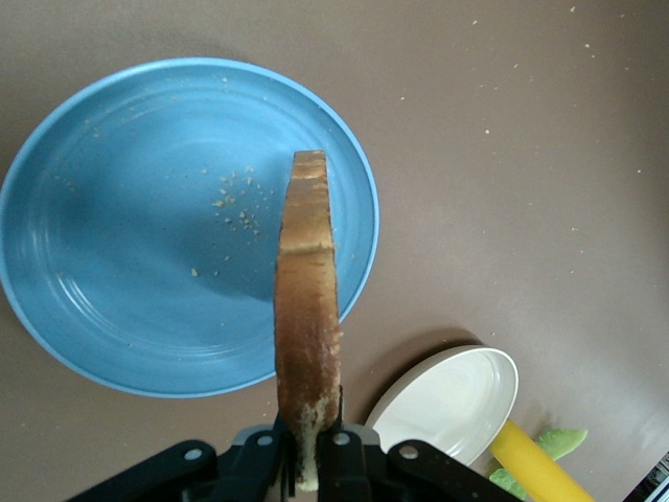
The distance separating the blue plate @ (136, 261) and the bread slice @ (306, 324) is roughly 15 cm.
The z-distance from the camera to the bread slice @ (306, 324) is 11 cm.
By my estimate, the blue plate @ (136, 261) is 22 cm from the camera.
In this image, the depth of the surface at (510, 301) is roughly 41 cm.
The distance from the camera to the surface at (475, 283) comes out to 37 cm.
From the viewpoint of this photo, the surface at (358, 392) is 36 cm away.
